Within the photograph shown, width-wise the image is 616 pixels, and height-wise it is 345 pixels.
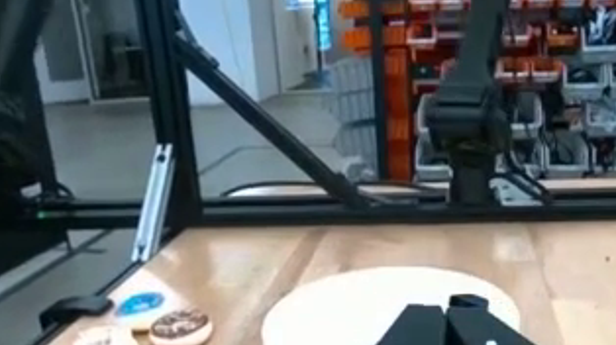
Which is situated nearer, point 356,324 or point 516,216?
point 356,324

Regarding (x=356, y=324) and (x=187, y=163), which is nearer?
(x=356, y=324)

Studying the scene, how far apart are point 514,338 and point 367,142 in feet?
8.45

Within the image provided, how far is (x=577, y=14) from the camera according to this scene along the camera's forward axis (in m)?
2.05

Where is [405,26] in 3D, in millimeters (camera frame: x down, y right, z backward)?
(-558, 379, -2440)

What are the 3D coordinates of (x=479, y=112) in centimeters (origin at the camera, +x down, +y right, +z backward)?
(-6.7, 19.3, -69.6)

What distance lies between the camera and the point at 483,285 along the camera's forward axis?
52.0 centimetres

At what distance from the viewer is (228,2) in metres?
4.66

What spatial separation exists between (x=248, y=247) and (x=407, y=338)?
2.106 ft

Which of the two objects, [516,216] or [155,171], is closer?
[516,216]

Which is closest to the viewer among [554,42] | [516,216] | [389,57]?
[516,216]

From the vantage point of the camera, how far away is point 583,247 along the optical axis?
0.62 metres

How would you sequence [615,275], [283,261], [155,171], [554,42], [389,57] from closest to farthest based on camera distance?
[615,275] < [283,261] < [155,171] < [554,42] < [389,57]

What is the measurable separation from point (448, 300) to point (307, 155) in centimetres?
31.1

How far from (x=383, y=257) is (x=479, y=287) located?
0.489 feet

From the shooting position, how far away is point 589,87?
6.672ft

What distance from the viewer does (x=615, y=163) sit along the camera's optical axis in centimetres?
208.0

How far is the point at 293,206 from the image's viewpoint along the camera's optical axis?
805 millimetres

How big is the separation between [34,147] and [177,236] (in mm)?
254

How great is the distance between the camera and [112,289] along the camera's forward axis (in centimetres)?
63.5

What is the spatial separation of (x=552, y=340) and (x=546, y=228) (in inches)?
10.07

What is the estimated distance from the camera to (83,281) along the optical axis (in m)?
2.83

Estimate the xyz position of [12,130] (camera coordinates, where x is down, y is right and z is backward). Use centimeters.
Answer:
(-5.0, -36.0, -82.7)
